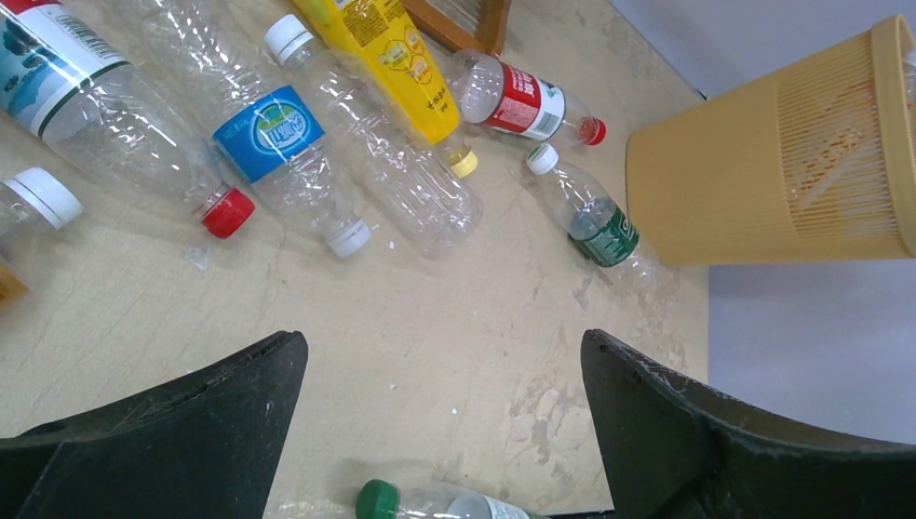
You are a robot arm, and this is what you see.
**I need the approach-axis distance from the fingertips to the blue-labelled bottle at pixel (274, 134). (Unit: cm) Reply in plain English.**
Projected onto the approach axis, the distance from the fingertips to the blue-labelled bottle at pixel (274, 134) comes to 17.8 cm.

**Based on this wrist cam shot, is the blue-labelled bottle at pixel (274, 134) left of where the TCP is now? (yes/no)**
Yes

